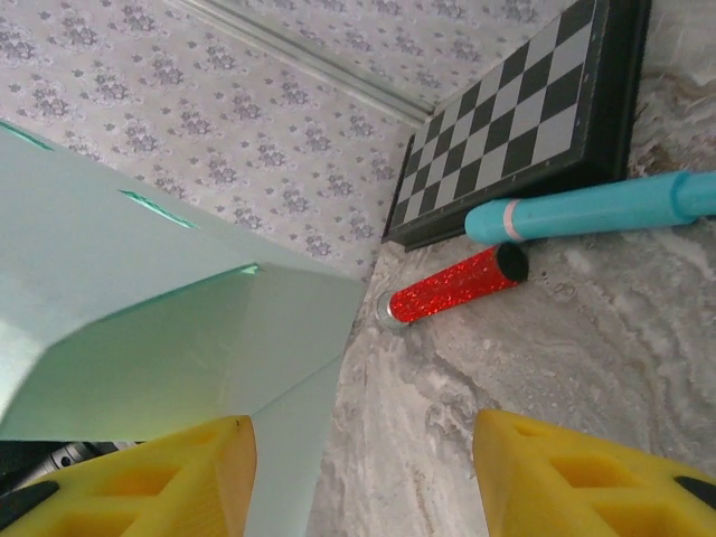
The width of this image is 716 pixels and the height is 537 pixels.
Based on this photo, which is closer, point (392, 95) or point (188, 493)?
point (188, 493)

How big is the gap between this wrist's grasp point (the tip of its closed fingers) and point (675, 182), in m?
0.26

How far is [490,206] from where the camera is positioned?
1.313 ft

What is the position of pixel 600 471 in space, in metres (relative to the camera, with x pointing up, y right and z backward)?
(-0.033, 0.040, -0.071)

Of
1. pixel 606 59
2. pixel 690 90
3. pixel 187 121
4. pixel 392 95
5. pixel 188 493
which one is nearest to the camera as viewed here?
pixel 188 493

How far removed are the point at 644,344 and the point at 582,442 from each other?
0.781ft

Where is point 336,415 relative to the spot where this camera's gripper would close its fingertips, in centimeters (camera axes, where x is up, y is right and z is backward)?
(-19.6, -3.8, -59.5)

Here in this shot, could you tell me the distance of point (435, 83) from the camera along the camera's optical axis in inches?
28.21

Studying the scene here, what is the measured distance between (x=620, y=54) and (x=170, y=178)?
2.018 feet

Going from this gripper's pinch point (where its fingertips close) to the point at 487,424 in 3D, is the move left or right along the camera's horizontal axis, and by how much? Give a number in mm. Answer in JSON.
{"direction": "right", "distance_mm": 24}

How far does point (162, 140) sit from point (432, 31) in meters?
0.44

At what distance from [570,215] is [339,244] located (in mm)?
500

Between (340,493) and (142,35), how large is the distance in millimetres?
737

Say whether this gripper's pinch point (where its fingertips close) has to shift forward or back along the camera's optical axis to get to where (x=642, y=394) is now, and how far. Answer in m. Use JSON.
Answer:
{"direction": "forward", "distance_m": 0.165}

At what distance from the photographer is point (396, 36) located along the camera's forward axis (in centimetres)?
63.0

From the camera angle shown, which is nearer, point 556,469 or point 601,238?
point 556,469

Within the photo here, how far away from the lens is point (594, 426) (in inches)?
10.99

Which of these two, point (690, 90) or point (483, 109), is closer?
point (690, 90)

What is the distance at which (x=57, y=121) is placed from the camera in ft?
2.10

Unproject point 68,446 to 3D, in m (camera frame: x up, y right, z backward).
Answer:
(-0.099, -0.162, -0.241)

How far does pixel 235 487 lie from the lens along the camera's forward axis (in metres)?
0.08

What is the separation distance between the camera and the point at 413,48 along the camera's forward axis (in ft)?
2.11

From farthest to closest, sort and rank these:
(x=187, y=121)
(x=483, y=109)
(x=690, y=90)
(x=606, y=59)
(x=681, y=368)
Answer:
(x=187, y=121) → (x=483, y=109) → (x=606, y=59) → (x=690, y=90) → (x=681, y=368)

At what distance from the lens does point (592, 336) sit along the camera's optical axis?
304 mm

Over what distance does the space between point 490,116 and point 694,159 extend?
22.0 cm

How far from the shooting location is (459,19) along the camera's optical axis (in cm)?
55.0

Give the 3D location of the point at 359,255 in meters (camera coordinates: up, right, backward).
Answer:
(0.024, 0.000, -0.795)
